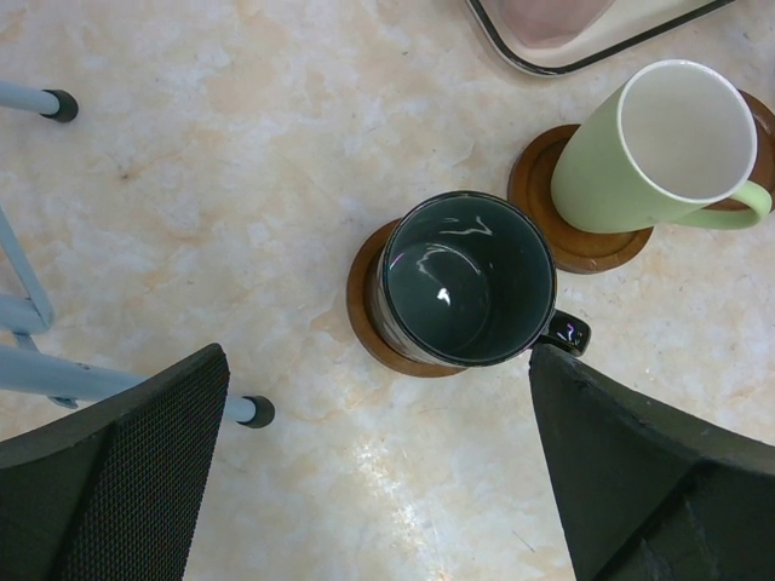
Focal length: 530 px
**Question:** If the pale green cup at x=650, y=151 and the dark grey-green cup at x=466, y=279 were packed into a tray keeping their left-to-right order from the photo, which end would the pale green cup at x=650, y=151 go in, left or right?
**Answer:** right

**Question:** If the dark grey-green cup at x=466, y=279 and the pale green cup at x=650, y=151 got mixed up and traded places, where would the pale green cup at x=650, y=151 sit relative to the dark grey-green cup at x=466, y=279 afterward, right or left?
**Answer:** left

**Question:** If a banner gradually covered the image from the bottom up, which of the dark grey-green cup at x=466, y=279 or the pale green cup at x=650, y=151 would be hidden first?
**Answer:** the dark grey-green cup

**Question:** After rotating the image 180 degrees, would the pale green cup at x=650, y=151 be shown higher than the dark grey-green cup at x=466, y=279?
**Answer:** no

